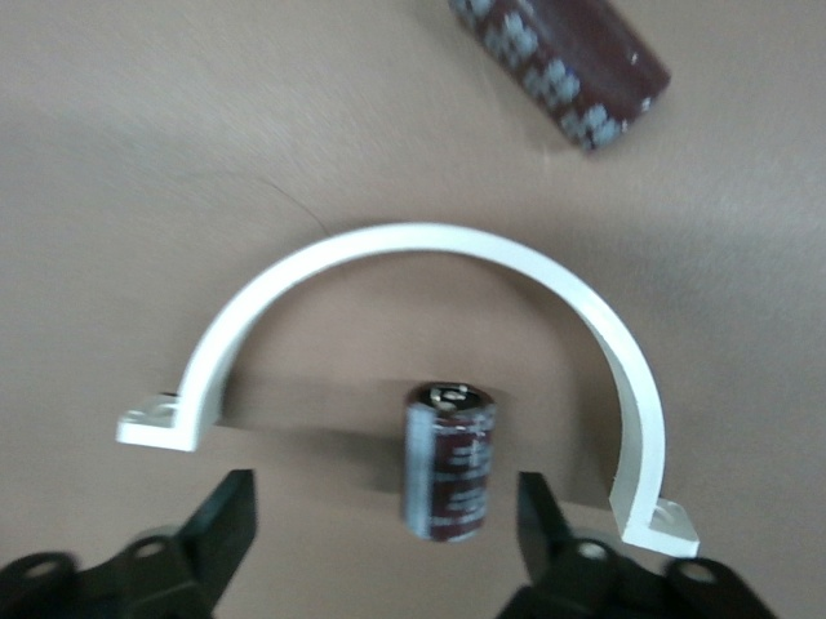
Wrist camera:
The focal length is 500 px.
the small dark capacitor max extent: 5 centimeters
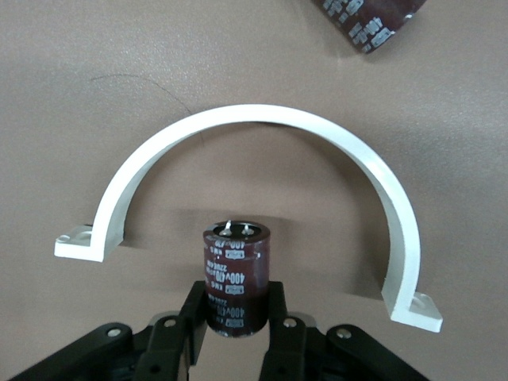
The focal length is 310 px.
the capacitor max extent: 5 centimeters
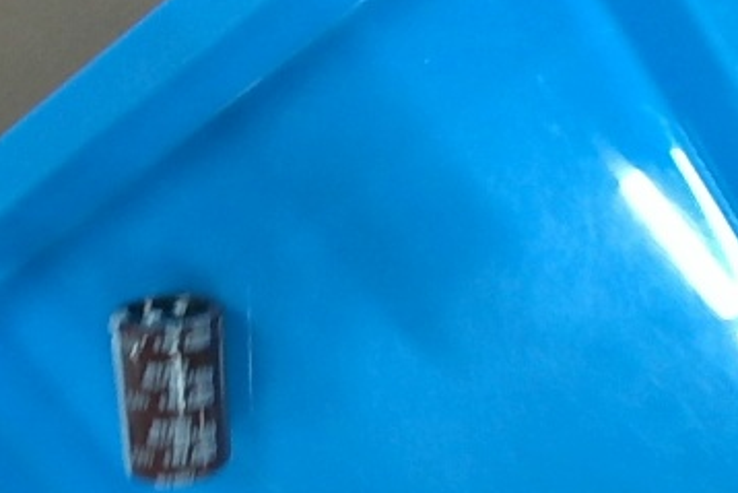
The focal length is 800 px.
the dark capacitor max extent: 5 centimeters
